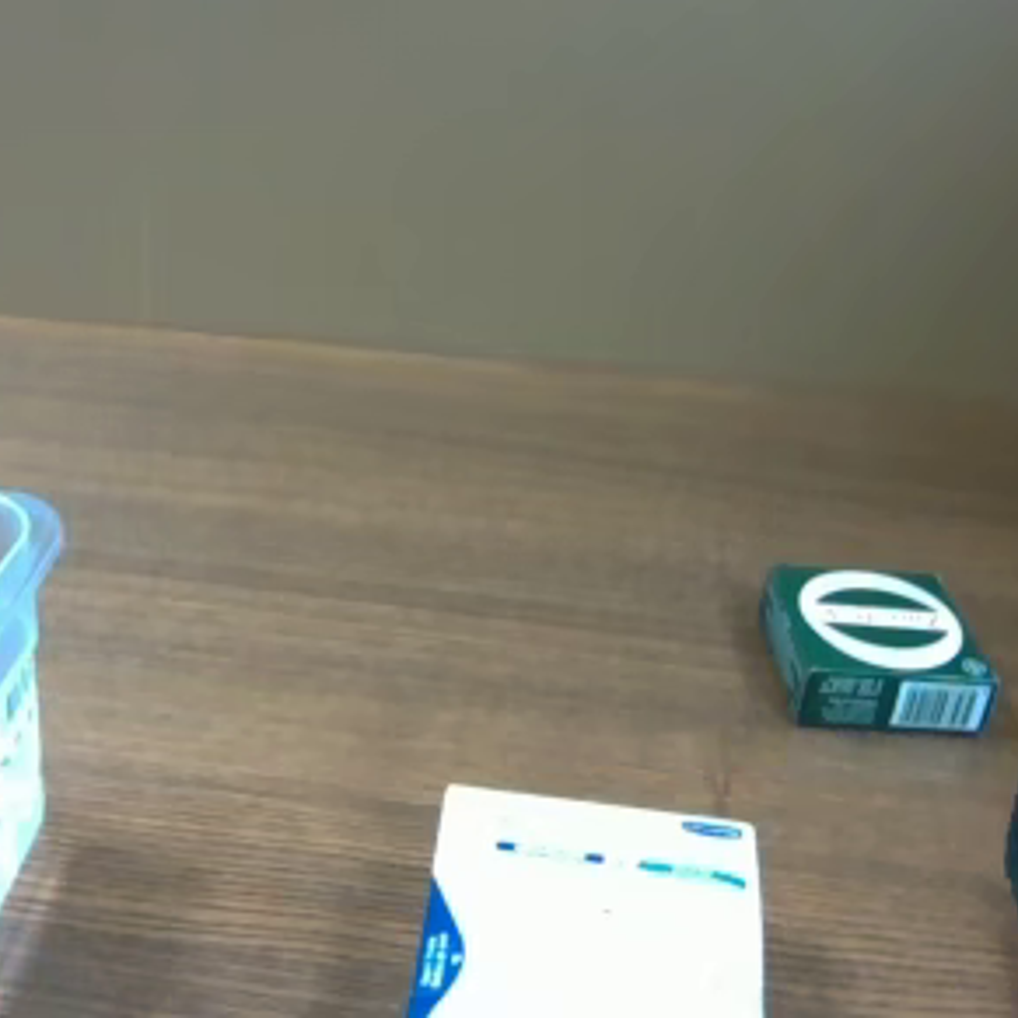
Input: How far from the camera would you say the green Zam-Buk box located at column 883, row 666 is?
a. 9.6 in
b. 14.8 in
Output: b.
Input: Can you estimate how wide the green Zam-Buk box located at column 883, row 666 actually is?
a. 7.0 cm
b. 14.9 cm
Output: a.
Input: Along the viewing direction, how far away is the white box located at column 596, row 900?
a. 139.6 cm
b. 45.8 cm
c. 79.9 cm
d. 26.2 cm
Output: d.
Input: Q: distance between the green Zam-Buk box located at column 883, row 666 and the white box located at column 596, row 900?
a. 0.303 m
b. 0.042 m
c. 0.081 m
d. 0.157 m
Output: d.
